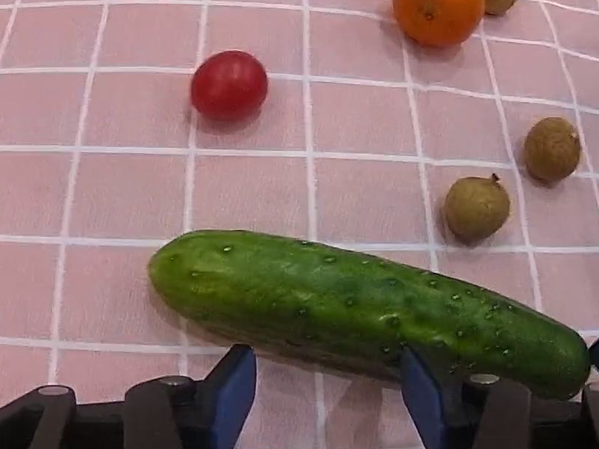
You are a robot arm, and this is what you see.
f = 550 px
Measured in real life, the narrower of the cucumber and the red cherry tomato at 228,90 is the red cherry tomato.
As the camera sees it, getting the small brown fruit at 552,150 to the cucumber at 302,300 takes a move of 10.4cm to the left, 5.5cm down and 5.9cm back.
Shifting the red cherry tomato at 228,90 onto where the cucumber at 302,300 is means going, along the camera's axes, 3.0cm to the right, 7.3cm down and 3.7cm back.
